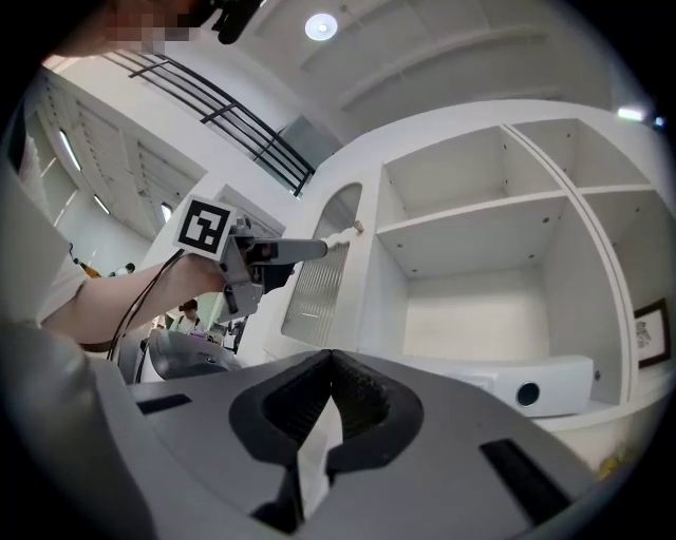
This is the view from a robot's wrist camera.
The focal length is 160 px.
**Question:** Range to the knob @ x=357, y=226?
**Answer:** Around 0.350 meters

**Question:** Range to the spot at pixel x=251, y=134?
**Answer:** Around 1.564 meters

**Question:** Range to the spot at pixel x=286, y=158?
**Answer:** Around 2.050 meters

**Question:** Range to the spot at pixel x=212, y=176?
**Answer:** Around 1.129 meters

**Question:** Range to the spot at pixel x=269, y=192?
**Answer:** Around 1.594 meters

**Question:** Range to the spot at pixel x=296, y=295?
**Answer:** Around 0.425 meters

